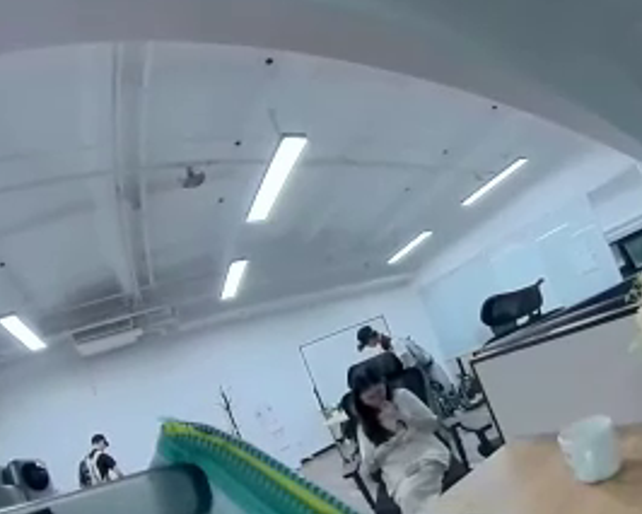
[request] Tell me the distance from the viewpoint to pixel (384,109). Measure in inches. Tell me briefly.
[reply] Measured from the camera, pixel (384,109) is 142.2 in away.
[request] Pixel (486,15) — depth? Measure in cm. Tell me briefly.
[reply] The camera is separated from pixel (486,15) by 160.7 cm.
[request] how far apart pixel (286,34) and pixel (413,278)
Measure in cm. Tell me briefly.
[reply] The distance from pixel (286,34) to pixel (413,278) is 465.6 cm.
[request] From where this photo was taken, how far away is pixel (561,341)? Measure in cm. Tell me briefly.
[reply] Pixel (561,341) is at a depth of 63.8 cm.
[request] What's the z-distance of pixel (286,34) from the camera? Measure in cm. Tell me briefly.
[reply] In camera coordinates, pixel (286,34) has a depth of 119.1 cm.
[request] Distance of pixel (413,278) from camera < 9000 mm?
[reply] yes
